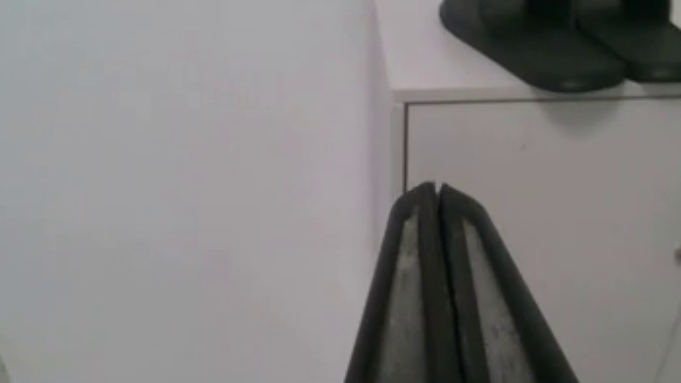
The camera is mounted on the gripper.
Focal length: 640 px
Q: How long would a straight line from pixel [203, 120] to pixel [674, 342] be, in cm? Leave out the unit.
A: 53.8
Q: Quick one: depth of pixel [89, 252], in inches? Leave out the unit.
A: 32.5
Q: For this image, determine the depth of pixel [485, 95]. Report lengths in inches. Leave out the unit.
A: 16.6
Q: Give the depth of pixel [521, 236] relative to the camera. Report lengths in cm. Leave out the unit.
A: 48.0
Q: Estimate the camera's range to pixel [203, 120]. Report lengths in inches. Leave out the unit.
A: 29.1
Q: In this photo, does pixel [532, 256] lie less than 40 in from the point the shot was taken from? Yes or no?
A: Yes.
